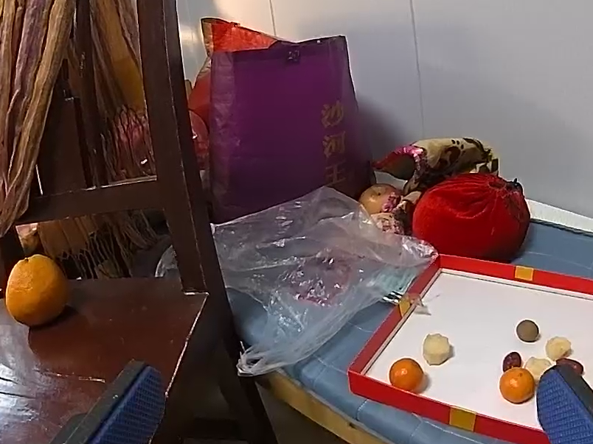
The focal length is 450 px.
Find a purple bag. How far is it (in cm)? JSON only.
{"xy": [285, 122], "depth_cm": 62.3}
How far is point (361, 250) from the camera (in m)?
0.593
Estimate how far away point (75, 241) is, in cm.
62.7
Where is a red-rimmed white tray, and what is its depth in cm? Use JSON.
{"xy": [473, 302], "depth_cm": 55.0}
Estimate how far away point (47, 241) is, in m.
0.607
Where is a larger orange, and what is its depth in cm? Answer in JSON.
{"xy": [35, 292], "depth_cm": 43.2}
